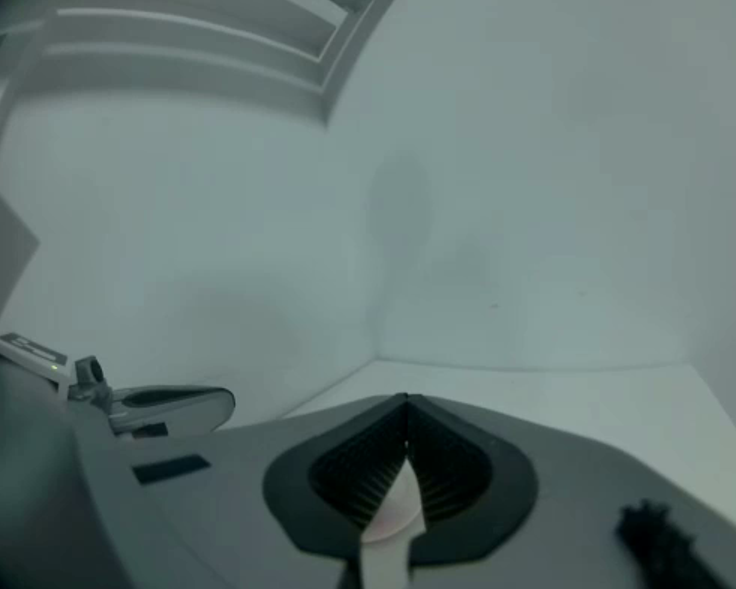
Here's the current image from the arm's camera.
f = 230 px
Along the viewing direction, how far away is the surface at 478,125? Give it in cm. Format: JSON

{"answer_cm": 35.2}

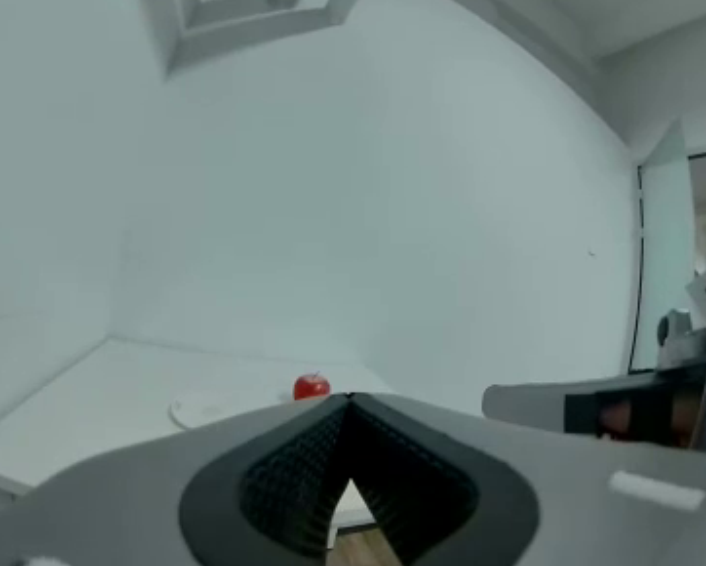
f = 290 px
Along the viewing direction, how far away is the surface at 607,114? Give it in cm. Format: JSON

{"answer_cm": 177.7}

